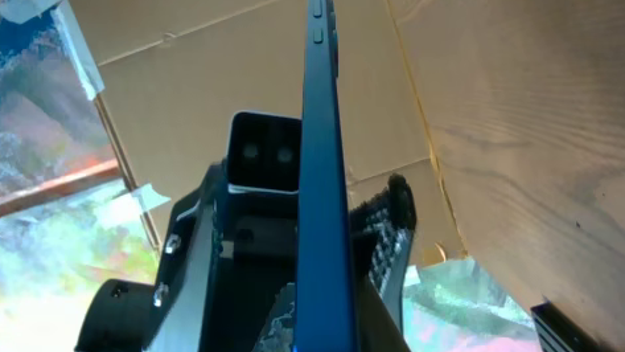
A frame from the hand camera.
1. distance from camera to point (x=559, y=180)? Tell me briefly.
Roughly 14.5 inches from the viewpoint.
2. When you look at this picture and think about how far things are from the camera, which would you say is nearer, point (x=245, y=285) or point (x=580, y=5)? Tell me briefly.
Point (x=245, y=285).
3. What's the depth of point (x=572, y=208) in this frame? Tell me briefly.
That's 14.3 inches.
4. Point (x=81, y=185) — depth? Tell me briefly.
33.4 inches or so.
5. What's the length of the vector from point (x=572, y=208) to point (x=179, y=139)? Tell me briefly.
~26.1 inches
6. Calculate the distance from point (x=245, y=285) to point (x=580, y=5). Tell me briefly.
About 10.3 inches, straight-line.
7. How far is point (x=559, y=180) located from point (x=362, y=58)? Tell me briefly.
Estimated: 19.6 inches.
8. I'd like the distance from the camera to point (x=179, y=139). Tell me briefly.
Somewhere near 32.1 inches.
